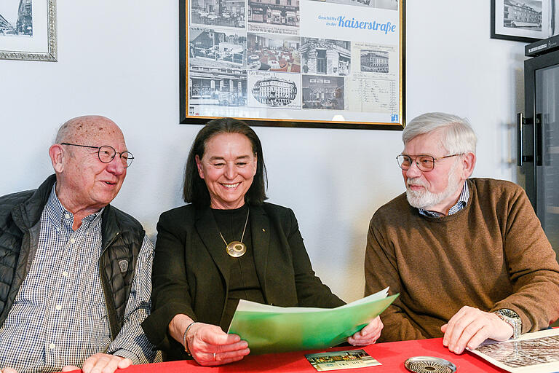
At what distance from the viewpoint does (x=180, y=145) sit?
81.7 inches

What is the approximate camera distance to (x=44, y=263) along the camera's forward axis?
4.96ft

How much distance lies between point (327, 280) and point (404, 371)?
1.28m

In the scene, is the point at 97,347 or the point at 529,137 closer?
the point at 97,347

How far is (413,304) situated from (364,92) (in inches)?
42.6

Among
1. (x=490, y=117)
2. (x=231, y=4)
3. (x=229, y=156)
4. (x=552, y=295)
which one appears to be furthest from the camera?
(x=490, y=117)

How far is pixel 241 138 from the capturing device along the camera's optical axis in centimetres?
173

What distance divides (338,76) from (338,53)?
0.36ft

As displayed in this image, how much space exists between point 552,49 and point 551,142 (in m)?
0.45

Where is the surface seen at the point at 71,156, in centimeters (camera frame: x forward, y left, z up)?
(157, 70, 10)

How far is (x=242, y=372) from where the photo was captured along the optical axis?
40.6 inches

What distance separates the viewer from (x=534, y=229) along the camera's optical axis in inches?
63.6

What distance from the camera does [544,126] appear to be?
92.1 inches

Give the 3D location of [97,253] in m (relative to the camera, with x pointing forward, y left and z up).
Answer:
(1.61, 0.63, -0.23)

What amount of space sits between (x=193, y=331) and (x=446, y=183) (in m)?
1.05

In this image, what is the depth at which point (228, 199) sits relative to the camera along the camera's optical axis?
1.71m

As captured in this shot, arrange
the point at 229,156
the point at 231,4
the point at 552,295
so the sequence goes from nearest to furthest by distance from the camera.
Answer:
the point at 552,295
the point at 229,156
the point at 231,4

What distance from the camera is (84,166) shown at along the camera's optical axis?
1.56 metres

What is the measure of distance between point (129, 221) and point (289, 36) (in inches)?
44.7

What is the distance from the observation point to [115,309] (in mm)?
1557

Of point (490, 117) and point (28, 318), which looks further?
point (490, 117)

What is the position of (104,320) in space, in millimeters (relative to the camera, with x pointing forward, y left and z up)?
(1555, 589, -452)
